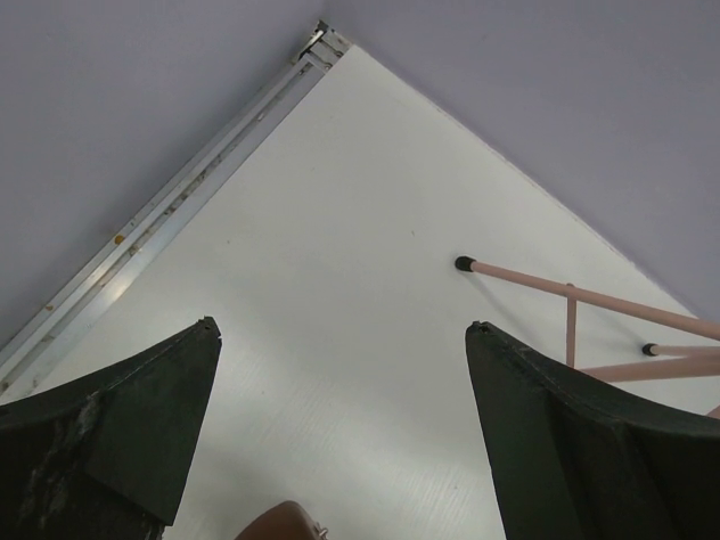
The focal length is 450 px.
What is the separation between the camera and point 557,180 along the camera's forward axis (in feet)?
2.23

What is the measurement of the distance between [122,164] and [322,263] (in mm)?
236

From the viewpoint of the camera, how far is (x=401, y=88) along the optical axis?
0.67 metres

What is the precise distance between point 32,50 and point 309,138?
35.4 centimetres

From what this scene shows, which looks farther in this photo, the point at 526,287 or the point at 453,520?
the point at 526,287

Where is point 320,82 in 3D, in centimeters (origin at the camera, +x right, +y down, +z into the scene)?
(-5.5, -26.1, 62.3)

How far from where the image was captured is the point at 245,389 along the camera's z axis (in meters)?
0.47

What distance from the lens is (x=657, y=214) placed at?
24.83 inches

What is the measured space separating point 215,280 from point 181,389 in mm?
396

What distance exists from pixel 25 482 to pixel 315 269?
47.6 cm

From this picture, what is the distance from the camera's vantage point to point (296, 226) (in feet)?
1.80

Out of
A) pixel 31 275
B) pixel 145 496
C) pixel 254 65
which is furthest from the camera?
pixel 254 65

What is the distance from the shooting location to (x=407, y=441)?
20.16 inches

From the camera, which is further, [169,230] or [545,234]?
[545,234]

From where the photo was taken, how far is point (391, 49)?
653mm

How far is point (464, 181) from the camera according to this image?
65.1cm

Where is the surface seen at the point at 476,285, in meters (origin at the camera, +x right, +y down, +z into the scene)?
(0.159, 0.021, 0.605)

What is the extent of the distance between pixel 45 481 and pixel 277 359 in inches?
17.08

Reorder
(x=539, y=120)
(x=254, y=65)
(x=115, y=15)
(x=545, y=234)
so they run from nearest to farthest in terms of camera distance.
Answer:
(x=115, y=15) < (x=254, y=65) < (x=539, y=120) < (x=545, y=234)

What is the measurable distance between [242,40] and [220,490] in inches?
18.45

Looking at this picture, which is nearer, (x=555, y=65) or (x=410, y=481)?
(x=410, y=481)

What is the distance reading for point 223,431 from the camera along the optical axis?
1.493ft

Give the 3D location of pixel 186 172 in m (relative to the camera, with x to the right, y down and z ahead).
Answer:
(-0.209, -0.117, 0.537)
